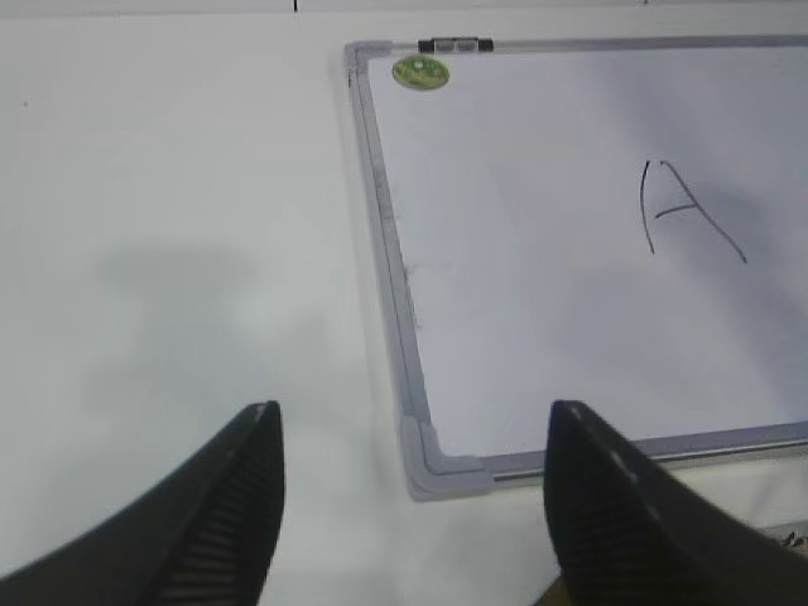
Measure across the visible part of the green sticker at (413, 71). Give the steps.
Actual size ≈ 5.3 cm
Edges: (393, 71), (448, 71)
Size in the image = 448 - 393 = 55 px
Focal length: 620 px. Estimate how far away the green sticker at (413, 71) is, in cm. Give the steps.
Distance from the camera = focal length × actual size / size in the image = 620 × 5.3 / 55 = 59.7 cm
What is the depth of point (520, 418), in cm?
38.6
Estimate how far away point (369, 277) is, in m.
0.454
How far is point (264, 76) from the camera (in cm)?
58.6
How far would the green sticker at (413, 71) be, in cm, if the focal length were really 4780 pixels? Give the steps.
Distance from the camera = focal length × actual size / size in the image = 4780 × 5.3 / 55 = 460.6 cm
